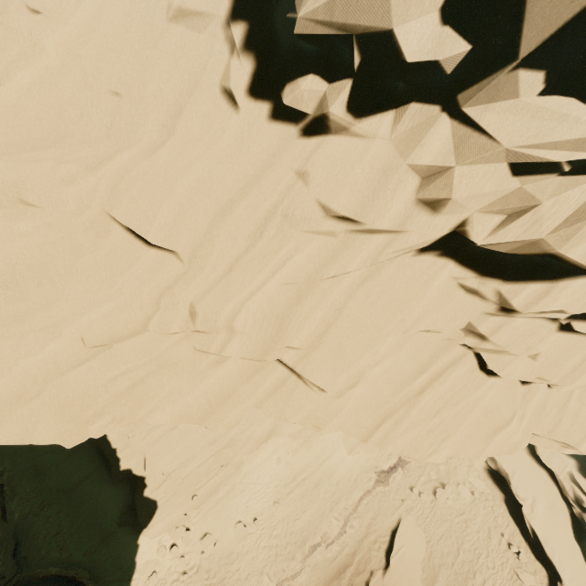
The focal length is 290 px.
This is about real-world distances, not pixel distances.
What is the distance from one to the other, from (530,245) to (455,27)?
152 inches

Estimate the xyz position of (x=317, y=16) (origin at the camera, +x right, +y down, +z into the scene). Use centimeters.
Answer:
(36, -407, 432)

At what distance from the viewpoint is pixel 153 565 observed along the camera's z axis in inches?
702

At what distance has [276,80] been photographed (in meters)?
5.79

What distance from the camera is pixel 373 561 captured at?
18.4 metres

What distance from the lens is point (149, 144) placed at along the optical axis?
6.95 metres

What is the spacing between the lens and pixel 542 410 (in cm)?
1109

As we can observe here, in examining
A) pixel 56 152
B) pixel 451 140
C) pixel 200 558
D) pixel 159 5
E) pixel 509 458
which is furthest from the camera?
pixel 509 458

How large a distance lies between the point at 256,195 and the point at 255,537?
72.9ft

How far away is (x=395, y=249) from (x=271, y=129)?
361 centimetres

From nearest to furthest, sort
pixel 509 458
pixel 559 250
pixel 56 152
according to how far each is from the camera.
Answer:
pixel 559 250 → pixel 56 152 → pixel 509 458

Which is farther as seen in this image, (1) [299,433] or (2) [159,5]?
(1) [299,433]

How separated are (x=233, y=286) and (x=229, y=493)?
19.7 meters

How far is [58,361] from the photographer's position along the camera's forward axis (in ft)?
22.2

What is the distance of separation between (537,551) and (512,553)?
5.45ft

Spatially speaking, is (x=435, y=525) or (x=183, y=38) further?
(x=435, y=525)

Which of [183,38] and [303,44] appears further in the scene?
[183,38]

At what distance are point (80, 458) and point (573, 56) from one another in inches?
1111

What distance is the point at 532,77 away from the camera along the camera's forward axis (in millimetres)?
4105

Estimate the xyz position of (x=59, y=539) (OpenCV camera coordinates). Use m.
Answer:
(-14.17, 15.00, 17.81)

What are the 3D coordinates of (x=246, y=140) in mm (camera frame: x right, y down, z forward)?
(-996, -3282, 6309)

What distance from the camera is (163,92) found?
6.57 meters

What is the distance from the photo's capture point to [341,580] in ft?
58.4
